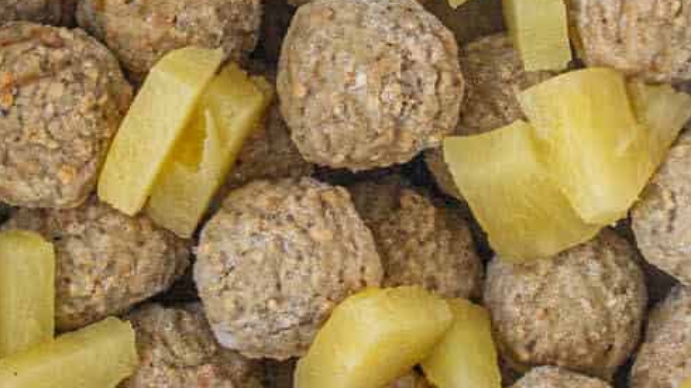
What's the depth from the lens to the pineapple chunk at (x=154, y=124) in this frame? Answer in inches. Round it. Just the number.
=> 23
